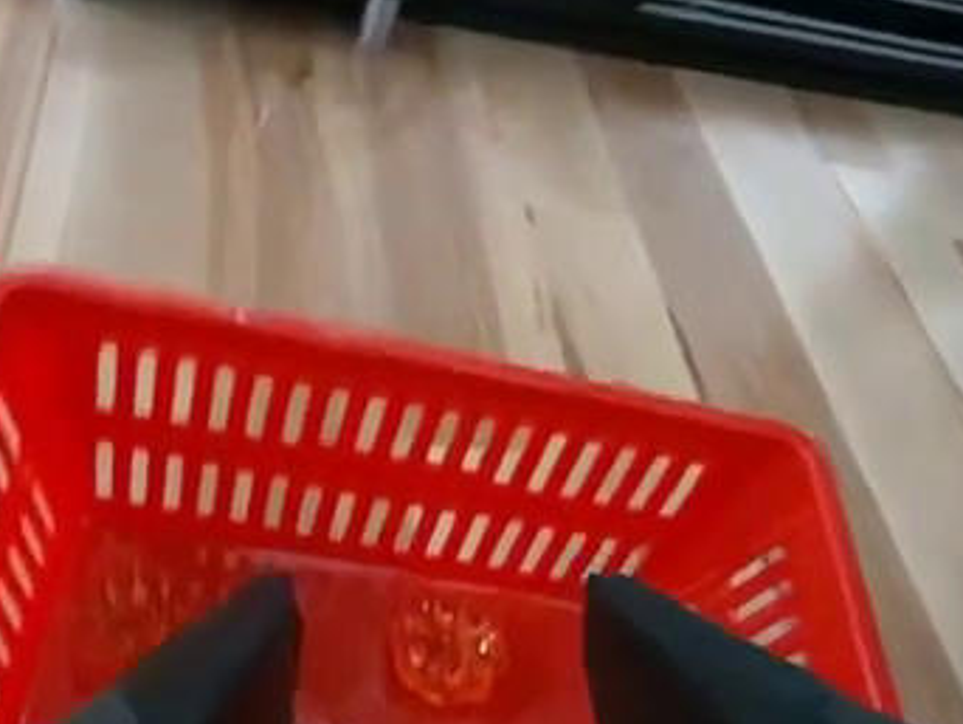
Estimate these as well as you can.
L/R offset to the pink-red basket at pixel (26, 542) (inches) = 2.8 left
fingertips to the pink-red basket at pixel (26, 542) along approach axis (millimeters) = 52
